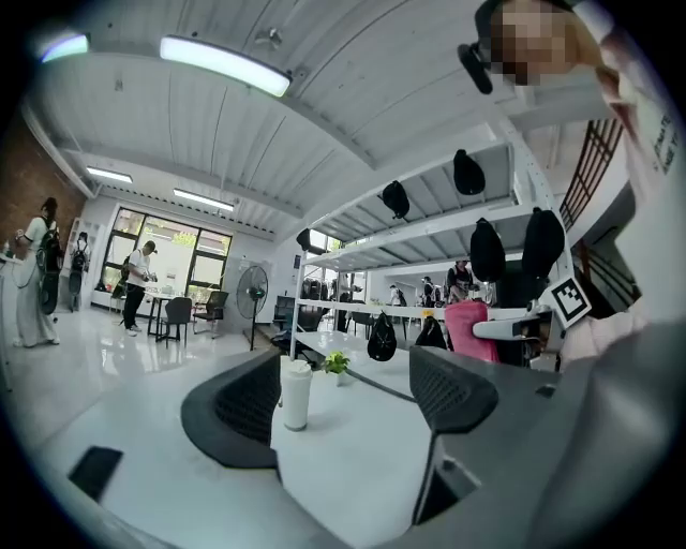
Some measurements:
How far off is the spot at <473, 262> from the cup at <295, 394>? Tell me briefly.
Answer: Straight-line distance, the cup at <295, 394> to the spot at <473, 262>: 785 mm.
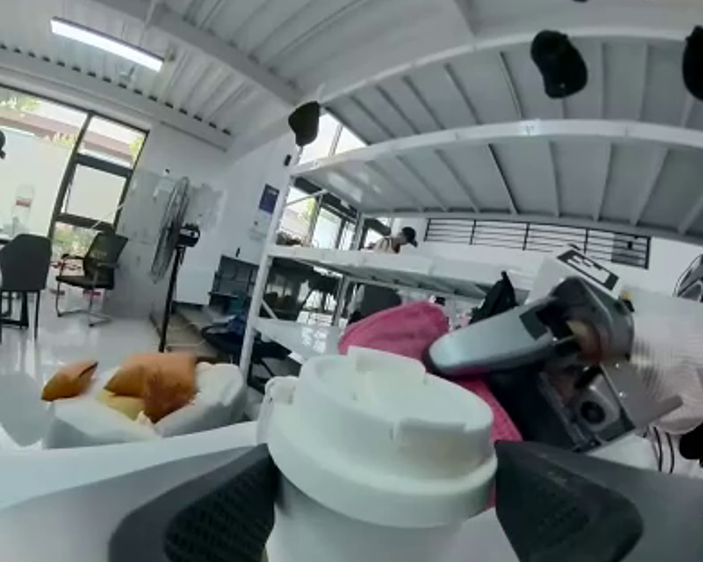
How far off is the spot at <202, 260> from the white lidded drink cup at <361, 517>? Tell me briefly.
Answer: Straight-line distance, the white lidded drink cup at <361, 517> to the spot at <202, 260>: 4373 mm.
